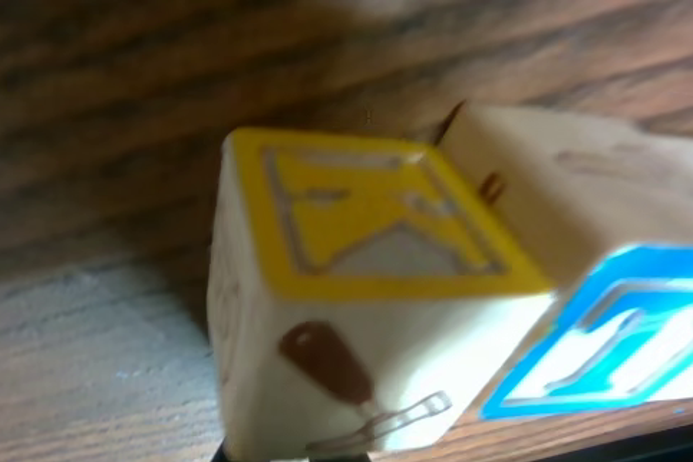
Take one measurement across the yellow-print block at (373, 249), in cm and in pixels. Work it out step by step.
Physical size ~ 3.9 cm
Edges: (364, 139), (392, 449)
Size in pixels = sqrt((392 - 364)**2 + (449 - 139)**2) = 311 px
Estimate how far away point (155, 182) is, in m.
0.061
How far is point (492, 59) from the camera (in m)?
0.058
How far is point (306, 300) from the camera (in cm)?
4.0
